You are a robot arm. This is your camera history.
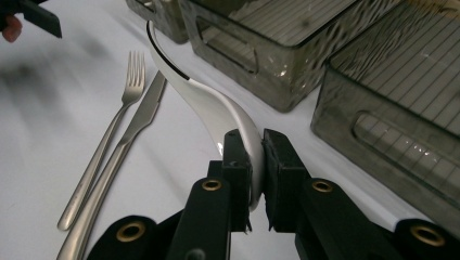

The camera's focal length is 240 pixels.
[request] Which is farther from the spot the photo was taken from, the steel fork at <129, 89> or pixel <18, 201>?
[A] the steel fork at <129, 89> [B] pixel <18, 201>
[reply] A
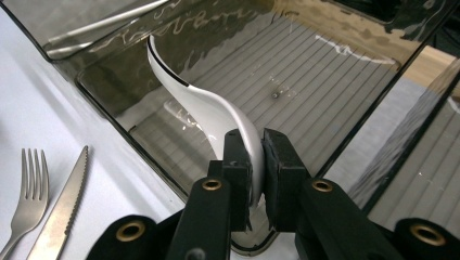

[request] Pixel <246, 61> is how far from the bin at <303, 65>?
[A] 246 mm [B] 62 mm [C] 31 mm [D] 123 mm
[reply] B
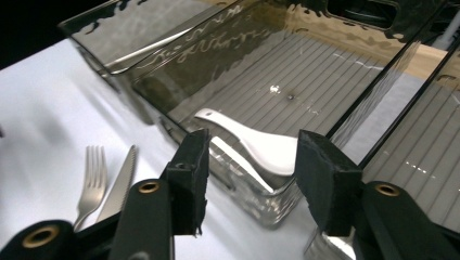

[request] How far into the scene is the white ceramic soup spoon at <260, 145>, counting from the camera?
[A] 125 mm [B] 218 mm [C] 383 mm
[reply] B
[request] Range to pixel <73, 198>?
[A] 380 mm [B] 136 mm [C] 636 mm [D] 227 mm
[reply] D
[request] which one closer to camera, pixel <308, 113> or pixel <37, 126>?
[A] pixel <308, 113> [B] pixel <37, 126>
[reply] A
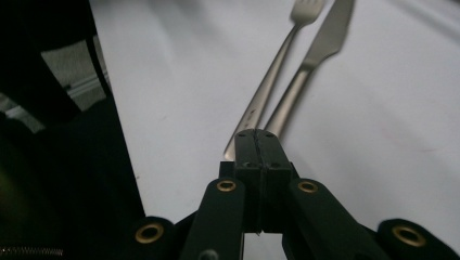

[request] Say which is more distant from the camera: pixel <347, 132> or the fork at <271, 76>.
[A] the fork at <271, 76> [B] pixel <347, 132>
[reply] A
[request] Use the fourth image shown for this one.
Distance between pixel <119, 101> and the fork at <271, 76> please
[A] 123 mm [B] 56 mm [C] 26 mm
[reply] A
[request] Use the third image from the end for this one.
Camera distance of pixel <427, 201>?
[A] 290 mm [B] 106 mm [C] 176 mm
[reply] C
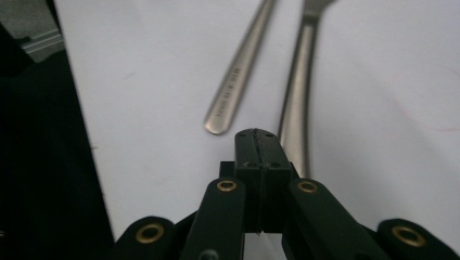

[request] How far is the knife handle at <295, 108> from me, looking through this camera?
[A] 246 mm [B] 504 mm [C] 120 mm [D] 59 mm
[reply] C
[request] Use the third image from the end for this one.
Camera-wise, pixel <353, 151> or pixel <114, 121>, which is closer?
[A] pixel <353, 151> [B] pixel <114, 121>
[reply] A
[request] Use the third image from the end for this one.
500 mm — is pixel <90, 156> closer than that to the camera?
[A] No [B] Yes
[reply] B
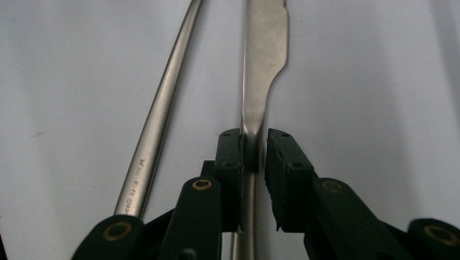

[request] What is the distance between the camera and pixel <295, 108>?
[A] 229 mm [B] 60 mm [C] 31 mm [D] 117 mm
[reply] D
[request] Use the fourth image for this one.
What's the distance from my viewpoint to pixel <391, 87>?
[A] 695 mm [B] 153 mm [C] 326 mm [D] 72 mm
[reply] B
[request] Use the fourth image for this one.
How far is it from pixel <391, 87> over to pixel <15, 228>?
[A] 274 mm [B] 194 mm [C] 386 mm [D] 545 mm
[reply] A
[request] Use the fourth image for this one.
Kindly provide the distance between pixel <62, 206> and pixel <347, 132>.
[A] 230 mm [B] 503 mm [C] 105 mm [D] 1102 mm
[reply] A
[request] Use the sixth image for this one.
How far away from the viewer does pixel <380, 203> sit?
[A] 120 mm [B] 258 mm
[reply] A
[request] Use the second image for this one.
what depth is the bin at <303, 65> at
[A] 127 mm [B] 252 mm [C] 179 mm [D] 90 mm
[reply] B
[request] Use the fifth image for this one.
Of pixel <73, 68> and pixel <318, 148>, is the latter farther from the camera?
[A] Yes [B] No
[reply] B
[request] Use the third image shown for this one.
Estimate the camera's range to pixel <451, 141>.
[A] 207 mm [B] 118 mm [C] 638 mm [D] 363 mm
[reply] A
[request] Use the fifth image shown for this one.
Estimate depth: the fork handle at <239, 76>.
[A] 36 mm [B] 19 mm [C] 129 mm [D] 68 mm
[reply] C
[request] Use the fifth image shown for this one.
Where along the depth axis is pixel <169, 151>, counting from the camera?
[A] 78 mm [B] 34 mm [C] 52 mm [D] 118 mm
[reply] D
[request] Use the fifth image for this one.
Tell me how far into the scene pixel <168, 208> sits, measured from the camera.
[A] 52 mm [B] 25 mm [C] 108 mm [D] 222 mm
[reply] C
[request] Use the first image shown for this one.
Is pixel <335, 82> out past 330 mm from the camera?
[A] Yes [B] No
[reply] B
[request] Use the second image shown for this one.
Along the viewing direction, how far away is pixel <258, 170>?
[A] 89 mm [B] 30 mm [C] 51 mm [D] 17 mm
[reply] A
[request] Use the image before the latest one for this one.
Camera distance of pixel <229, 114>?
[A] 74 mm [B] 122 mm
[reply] B
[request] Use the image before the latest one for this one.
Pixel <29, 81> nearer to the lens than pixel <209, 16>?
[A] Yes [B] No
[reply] B
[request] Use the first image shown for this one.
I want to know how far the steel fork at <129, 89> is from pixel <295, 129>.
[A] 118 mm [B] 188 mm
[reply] B
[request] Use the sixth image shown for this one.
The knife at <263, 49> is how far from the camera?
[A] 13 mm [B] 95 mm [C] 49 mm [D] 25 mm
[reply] B
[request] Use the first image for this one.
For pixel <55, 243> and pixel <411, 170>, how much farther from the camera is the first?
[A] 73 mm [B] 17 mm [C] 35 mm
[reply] C
